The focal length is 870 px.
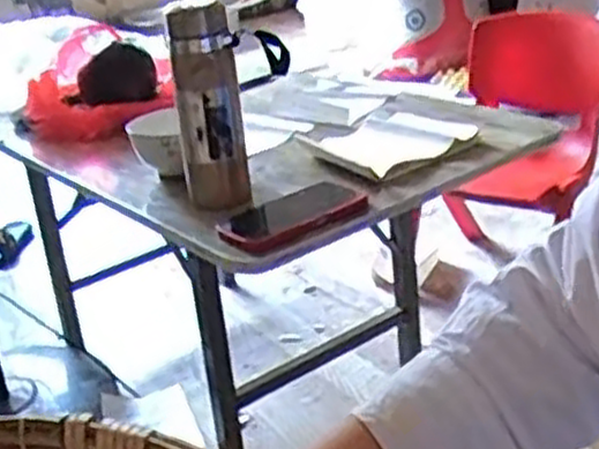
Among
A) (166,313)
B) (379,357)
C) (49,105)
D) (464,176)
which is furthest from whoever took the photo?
(166,313)

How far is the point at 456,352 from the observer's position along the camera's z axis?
0.47 m

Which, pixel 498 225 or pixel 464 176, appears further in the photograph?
pixel 498 225

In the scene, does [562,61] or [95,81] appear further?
[562,61]

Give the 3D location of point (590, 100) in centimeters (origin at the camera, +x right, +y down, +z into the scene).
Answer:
(51.0, -21.7, 155.7)

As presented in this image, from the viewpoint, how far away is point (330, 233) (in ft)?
3.14

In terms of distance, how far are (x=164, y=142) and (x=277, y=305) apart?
688 millimetres

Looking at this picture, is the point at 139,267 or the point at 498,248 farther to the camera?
the point at 498,248

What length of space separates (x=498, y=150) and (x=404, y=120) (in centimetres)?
16.6

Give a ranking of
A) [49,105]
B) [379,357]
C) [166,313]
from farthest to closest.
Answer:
[166,313] → [379,357] → [49,105]

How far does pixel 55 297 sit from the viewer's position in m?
1.52

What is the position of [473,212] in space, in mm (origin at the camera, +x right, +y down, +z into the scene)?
(371, -25, 1882)

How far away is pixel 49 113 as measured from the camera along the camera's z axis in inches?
52.18

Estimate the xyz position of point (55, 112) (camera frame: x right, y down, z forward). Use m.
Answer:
(-0.376, -0.173, 1.329)

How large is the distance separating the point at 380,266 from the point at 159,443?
1211 mm

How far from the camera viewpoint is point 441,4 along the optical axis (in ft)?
9.20

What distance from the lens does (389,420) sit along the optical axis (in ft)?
1.46

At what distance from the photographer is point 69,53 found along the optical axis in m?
1.31

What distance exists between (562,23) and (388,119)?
0.54 meters

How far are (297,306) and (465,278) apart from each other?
0.35 metres

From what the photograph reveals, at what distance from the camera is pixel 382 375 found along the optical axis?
5.000ft

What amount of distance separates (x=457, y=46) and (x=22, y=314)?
1.87m

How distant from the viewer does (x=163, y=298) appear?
1732 millimetres
